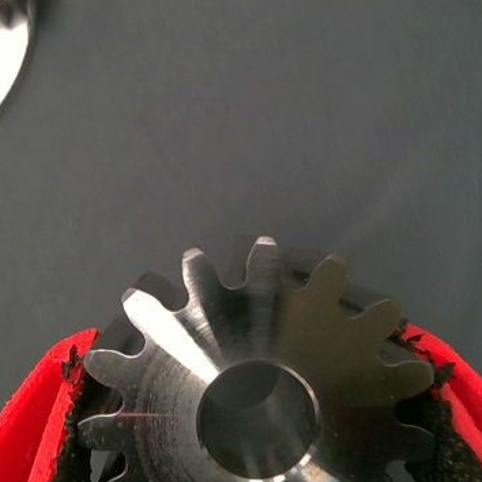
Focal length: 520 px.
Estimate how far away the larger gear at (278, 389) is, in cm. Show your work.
Actual span ≈ 4.5 cm
Endpoints: (110, 389), (428, 389)
Span in pixels = 428 - 110 = 318 px
Distance from the camera = focal length * actual span / span in pixels = 520 * 4.5 / 318 = 7.4 cm
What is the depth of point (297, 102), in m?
0.23
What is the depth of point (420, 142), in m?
0.23
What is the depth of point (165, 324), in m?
0.07
